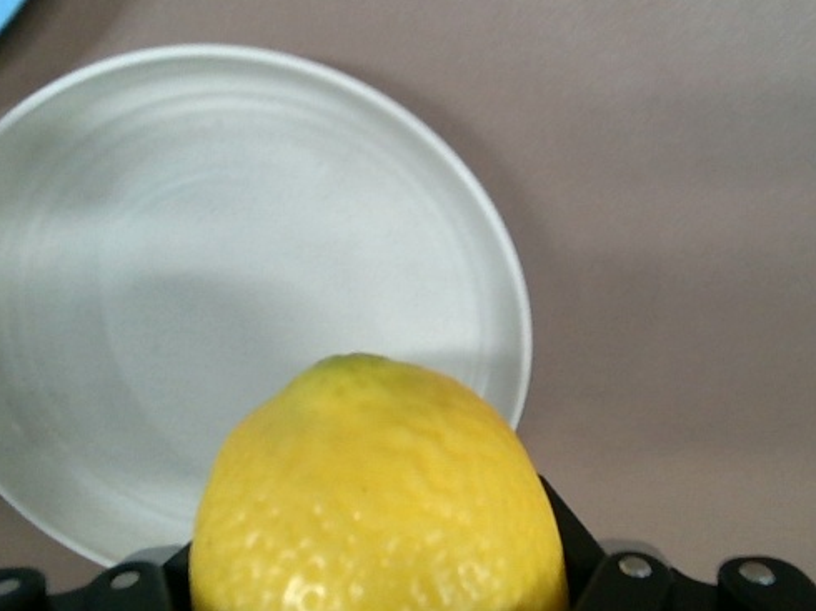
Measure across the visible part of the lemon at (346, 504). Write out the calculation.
Actual size ≈ 6.1 cm
Edges: (200, 504), (548, 504)
Size in the image = 548 - 200 = 348 px
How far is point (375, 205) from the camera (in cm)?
21.9
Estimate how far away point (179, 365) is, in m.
0.23
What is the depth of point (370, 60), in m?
0.21
